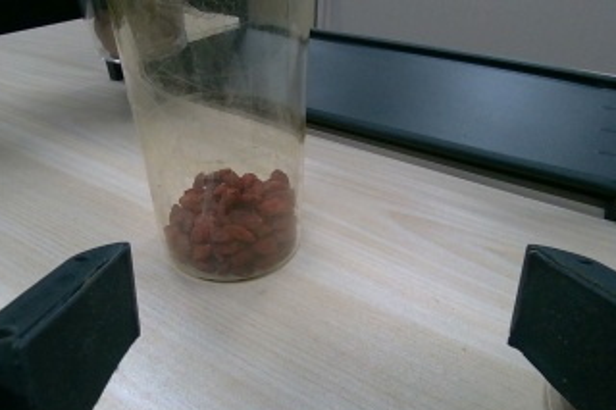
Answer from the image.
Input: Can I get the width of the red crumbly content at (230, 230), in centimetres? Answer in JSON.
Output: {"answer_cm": 5.2}
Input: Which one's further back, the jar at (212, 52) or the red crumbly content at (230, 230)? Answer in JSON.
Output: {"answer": "red crumbly content"}
